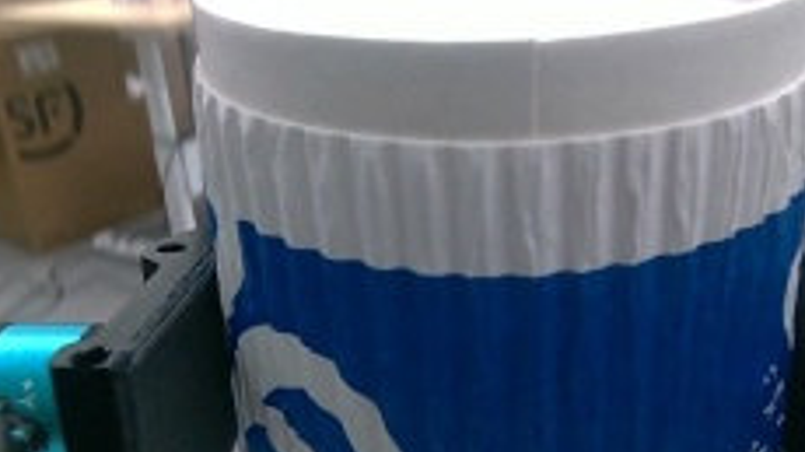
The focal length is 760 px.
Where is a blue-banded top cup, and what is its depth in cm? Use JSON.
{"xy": [512, 373], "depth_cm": 6.5}
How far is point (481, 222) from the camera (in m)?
0.061
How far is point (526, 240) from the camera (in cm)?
6.1
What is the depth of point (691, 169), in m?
0.061
